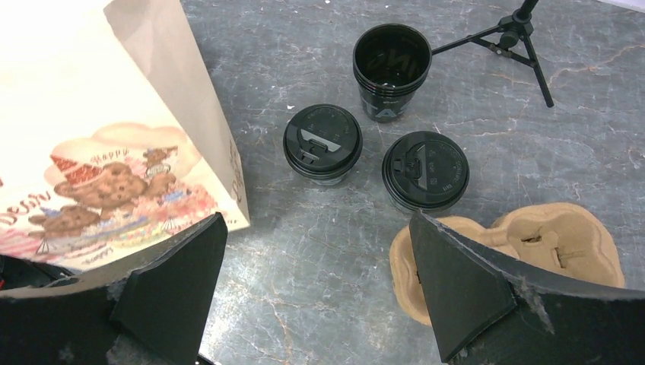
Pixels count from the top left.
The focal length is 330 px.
| less depth (the surface at (135, 270) vs the surface at (162, 235)) | surface at (135, 270) |
| depth to the surface at (403, 35) (inches) | 15 |
| farther target (the surface at (215, 240), the surface at (452, 176)) | surface at (452, 176) |
| the surface at (194, 247) distance to camera (inches) | 4 |
| the surface at (162, 235) / the surface at (61, 157) distance (inches) | 6 |
| the surface at (61, 157) depth estimate (inches) | 9 |
| dist the surface at (215, 240) to the surface at (194, 247) (inches) | 1 |
| Distance (the surface at (403, 35), the surface at (135, 270)) (inches) | 16 |
